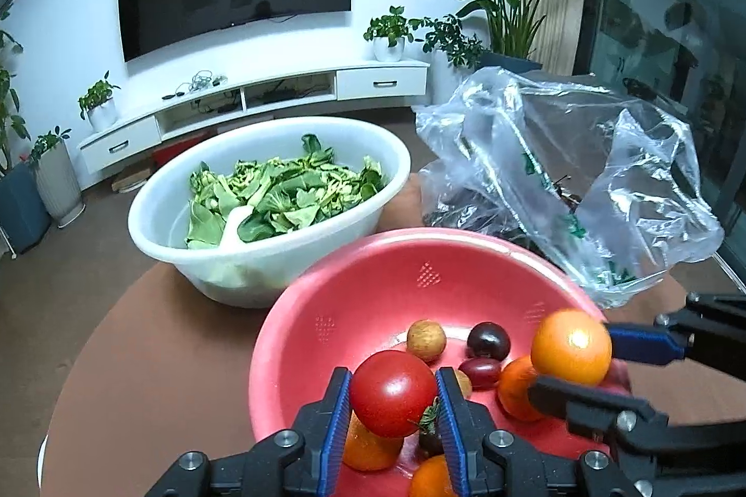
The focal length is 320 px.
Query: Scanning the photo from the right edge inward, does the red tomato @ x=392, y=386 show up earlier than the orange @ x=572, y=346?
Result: No.
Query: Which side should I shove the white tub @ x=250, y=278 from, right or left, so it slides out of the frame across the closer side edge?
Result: Right.
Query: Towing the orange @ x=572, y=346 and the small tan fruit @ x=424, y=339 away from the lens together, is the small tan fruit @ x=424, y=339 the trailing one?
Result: No.
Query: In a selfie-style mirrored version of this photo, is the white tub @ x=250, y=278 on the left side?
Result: No.
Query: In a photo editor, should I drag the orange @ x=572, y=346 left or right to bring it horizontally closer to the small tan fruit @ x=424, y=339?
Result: Left.
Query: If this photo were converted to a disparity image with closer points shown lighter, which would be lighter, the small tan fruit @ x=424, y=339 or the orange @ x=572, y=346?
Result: The orange.
